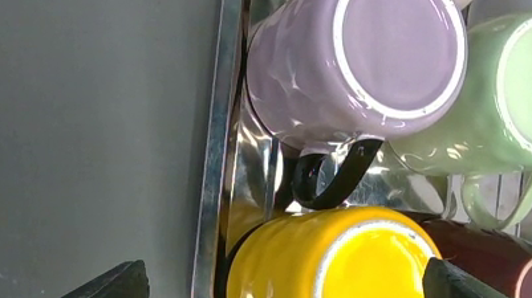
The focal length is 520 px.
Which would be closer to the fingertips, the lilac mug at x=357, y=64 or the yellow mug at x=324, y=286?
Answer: yellow mug
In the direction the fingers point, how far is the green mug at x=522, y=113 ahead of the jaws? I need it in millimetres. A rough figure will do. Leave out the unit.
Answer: 120
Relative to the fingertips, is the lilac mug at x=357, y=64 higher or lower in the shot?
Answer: higher
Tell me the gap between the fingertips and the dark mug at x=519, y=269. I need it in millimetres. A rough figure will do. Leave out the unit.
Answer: 168
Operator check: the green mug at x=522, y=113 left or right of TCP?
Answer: right
